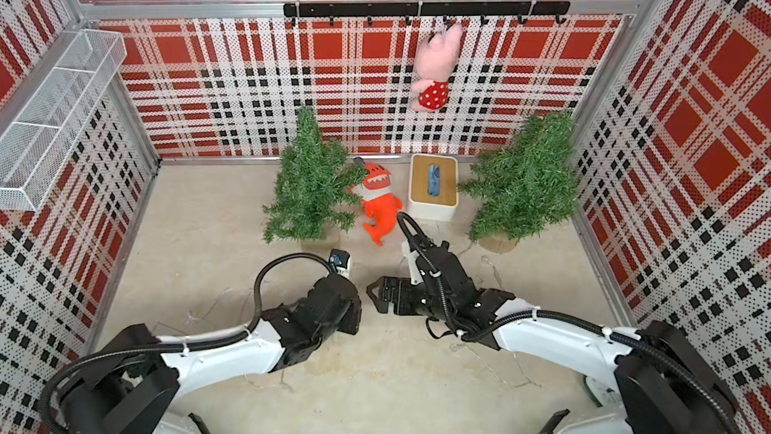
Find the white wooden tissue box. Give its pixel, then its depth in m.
(433, 194), 1.089 m
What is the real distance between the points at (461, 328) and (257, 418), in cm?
44.3
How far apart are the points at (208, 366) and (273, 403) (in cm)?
37.8
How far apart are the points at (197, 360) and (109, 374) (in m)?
0.089
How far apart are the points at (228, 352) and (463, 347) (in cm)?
54.3
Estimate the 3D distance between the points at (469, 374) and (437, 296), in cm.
27.3
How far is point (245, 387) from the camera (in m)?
0.840
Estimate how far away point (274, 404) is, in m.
0.816
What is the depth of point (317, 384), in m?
0.848
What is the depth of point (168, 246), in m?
1.068
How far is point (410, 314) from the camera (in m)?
0.772
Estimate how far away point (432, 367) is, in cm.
86.7
